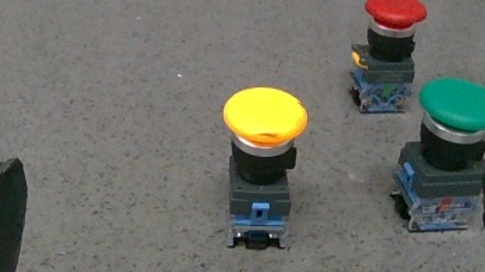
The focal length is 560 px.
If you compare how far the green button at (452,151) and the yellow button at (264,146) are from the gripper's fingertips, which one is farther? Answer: green button
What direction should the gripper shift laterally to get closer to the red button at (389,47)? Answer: right
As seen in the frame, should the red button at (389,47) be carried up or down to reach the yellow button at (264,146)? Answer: down
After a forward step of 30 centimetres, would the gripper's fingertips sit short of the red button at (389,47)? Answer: no
